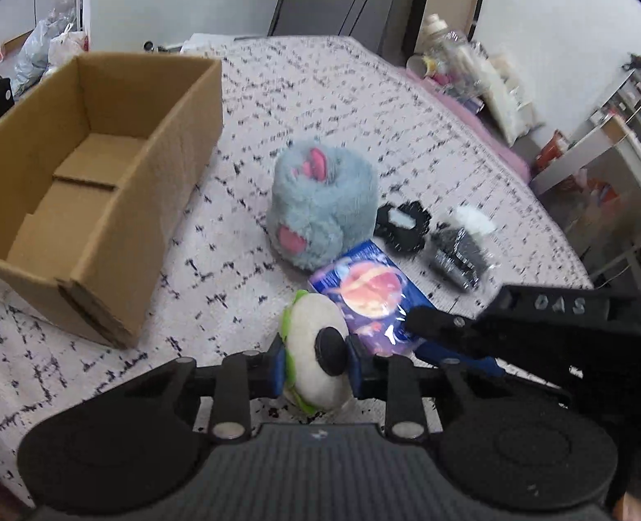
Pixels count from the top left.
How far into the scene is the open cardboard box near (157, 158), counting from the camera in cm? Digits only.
13.7
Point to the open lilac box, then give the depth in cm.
not visible
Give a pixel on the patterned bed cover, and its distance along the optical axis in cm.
(223, 257), 21.3 centimeters
